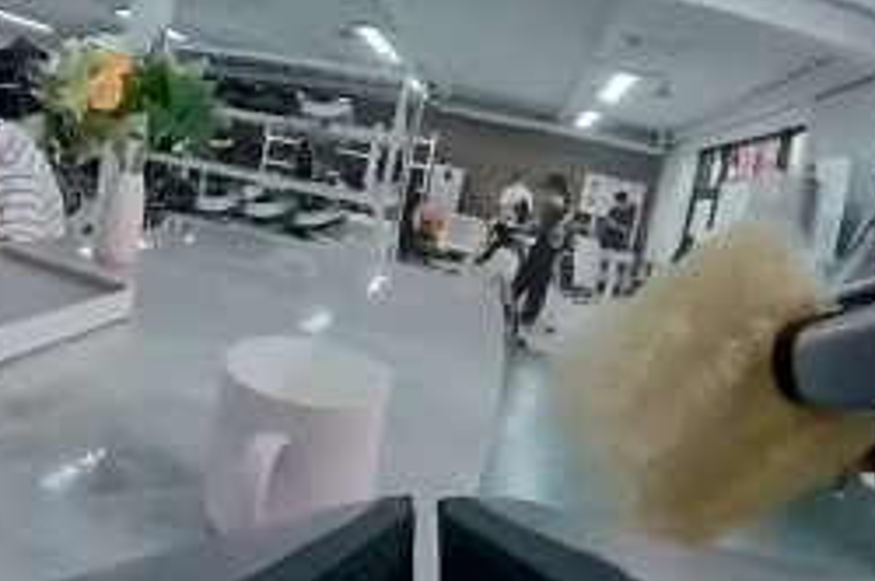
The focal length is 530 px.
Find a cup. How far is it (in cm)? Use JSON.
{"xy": [292, 428], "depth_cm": 21.5}
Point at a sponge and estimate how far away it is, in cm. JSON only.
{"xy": [705, 386], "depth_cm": 13.8}
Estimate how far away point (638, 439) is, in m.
0.147
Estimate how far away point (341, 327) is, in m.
0.611
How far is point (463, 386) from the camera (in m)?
0.507
